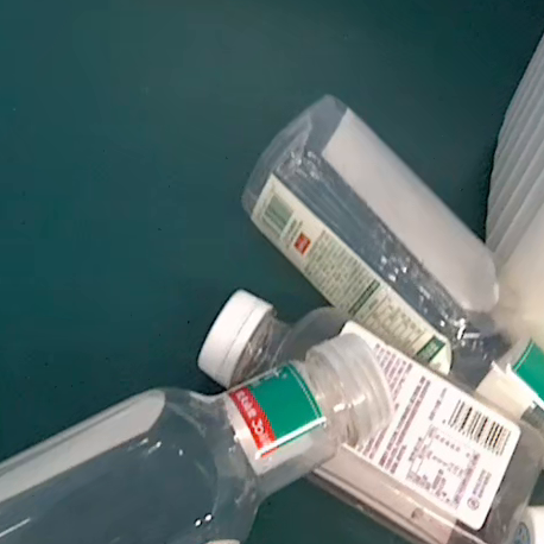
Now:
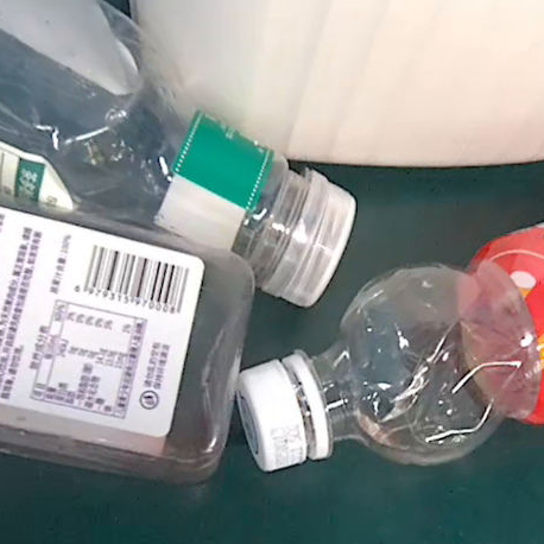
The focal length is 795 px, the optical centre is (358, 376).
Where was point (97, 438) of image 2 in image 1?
[437, 516]
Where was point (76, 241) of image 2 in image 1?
[449, 393]
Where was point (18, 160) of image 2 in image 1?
[431, 337]
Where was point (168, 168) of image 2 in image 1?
[509, 368]
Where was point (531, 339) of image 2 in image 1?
out of view
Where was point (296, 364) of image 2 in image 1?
out of view
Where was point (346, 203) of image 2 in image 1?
out of view
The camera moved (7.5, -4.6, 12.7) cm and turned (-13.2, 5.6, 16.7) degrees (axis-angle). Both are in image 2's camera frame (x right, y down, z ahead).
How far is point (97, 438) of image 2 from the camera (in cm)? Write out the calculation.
In image 1: (437, 516)
Lens distortion: small, but non-square pixels can throw off triangulation
Depth ≈ 21.6 cm
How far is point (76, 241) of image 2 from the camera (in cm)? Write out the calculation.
In image 1: (449, 393)
Lens distortion: small, but non-square pixels can throw off triangulation
Depth ≈ 22.6 cm
